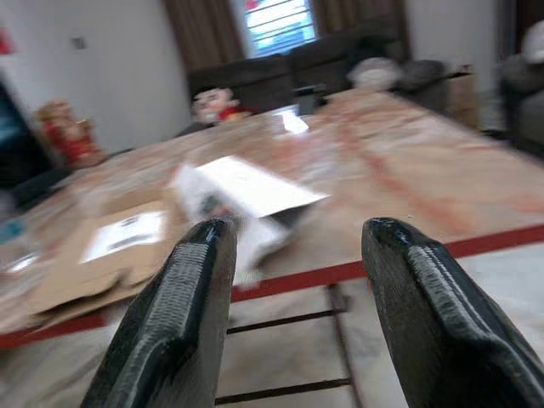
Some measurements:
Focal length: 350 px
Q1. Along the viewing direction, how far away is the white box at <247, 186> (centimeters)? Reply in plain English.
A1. The distance from the camera to the white box at <247, 186> is 39.5 centimeters.

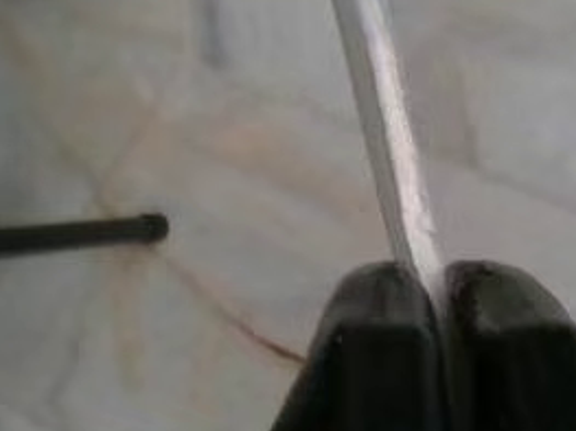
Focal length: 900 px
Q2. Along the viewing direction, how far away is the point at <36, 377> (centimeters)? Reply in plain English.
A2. The distance from the camera to the point at <36, 377> is 74.7 centimeters.

